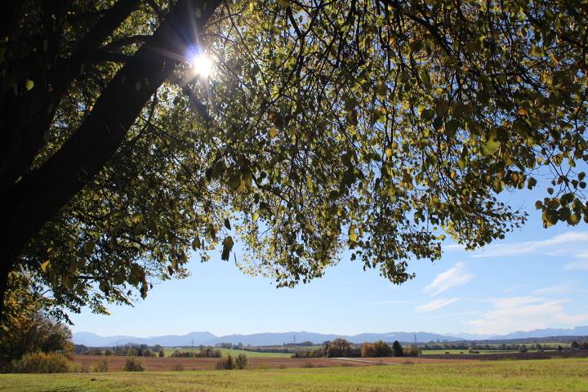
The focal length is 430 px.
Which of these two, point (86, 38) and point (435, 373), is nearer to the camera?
point (86, 38)

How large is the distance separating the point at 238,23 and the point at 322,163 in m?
4.48

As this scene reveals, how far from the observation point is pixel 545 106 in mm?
6020

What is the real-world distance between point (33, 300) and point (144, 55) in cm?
1783

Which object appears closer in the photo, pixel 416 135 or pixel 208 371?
pixel 416 135

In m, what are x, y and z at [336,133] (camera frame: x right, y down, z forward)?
(0.98, -1.43, 9.80)

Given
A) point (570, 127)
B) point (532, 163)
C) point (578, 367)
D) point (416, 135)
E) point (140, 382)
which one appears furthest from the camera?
point (578, 367)

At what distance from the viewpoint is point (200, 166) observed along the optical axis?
11492 mm

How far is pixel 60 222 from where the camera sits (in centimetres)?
1220

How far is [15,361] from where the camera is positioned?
155 ft

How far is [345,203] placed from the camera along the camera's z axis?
33.8ft

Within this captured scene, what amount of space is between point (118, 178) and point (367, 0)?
5866 millimetres

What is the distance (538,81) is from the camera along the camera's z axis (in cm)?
805

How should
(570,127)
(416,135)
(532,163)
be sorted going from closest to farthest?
1. (532,163)
2. (570,127)
3. (416,135)

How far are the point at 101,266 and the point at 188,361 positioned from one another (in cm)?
6908

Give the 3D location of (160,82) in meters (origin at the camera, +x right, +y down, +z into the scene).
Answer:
(-1.88, -1.59, 6.02)

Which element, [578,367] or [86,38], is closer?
[86,38]

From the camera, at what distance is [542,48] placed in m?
5.88

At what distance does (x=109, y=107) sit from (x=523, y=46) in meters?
7.54

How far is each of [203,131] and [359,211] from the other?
4.59 m

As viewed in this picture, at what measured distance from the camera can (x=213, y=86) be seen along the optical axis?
955cm

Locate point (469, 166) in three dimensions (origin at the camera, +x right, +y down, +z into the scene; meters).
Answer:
(3.38, -0.57, 8.22)

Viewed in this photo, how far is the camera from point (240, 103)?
33.4 feet
